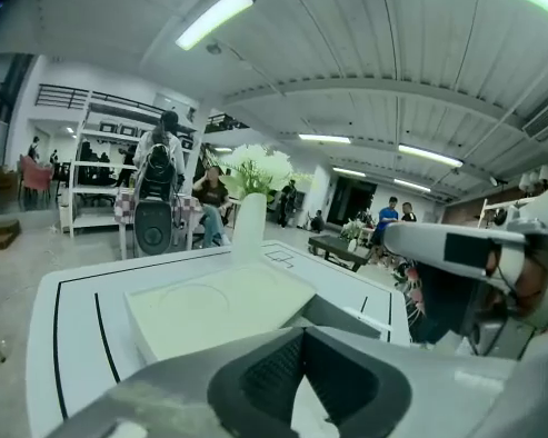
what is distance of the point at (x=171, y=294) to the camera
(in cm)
17.7 centimeters.

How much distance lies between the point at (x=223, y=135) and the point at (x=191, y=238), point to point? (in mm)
Just about 3686 millimeters.

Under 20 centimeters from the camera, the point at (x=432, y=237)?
yes

